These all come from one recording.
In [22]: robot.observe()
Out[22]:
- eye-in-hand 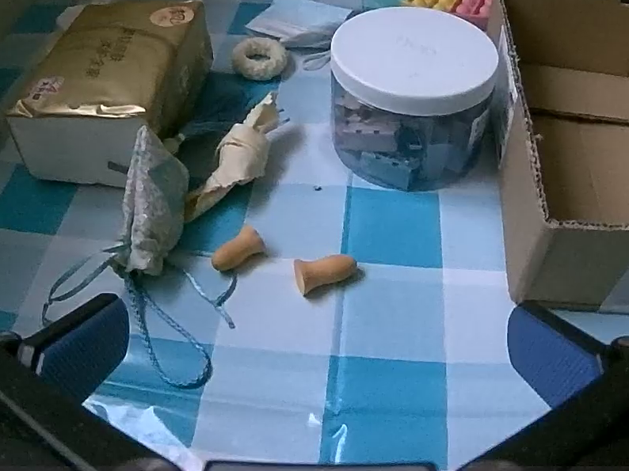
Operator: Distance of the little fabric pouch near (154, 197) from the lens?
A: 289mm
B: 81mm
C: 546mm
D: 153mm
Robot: A
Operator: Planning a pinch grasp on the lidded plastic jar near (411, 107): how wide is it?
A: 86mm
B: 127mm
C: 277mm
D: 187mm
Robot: A
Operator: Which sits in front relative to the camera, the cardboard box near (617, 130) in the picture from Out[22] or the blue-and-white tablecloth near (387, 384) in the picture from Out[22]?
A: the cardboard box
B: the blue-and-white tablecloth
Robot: B
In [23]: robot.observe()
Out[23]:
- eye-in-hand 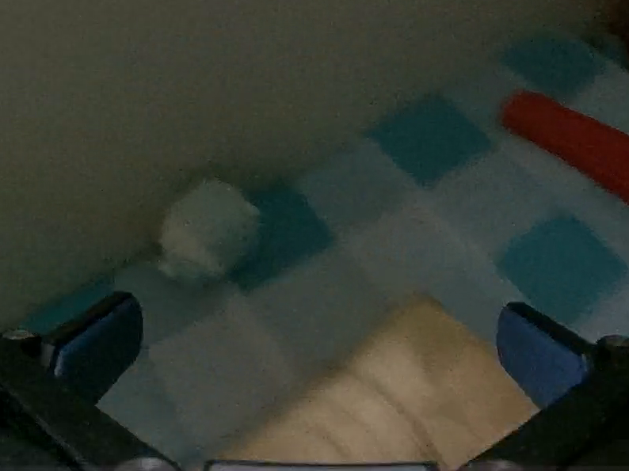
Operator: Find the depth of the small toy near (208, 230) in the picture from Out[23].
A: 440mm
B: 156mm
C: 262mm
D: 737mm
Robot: C
